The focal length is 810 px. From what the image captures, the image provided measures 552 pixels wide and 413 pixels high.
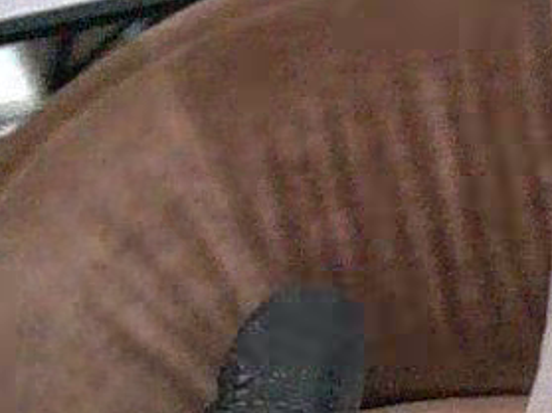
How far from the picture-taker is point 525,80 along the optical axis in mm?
607

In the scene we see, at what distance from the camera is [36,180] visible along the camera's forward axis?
656 millimetres

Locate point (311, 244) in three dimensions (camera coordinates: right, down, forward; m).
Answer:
(0.031, 0.032, 0.674)

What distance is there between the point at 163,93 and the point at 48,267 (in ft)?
0.555

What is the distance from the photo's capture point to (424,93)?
0.640m

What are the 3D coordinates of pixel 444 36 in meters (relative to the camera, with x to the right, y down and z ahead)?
(0.134, -0.135, 0.636)

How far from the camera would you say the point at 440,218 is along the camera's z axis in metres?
0.644

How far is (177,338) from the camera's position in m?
0.667

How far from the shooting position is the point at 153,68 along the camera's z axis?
702 millimetres

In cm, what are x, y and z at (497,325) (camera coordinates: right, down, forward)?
(18.6, 10.0, 65.3)

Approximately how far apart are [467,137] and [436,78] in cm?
5.4

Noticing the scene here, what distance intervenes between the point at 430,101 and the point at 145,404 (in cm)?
33.2

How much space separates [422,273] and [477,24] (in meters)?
0.205

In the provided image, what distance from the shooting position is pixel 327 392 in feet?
0.232

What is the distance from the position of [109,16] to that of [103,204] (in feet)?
0.909

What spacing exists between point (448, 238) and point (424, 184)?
48 mm

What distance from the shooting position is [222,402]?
72mm

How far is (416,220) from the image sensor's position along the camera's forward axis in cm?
65.0
